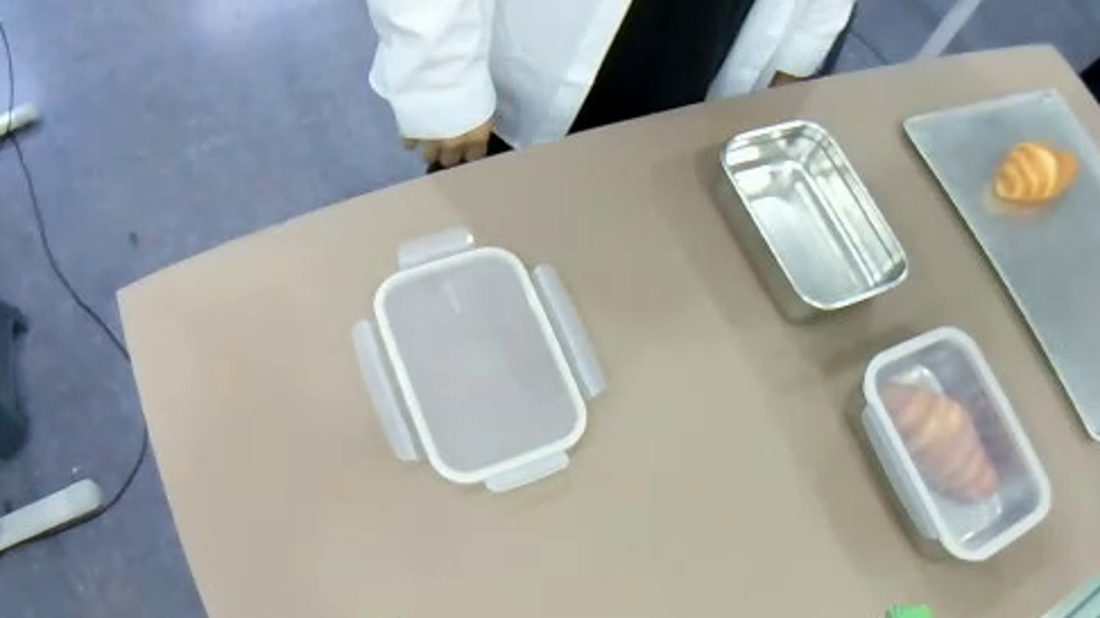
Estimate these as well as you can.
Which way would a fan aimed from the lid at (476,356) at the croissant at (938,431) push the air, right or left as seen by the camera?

Right

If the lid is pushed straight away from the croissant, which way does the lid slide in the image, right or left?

Left

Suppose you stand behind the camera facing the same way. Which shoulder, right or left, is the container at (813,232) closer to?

Right

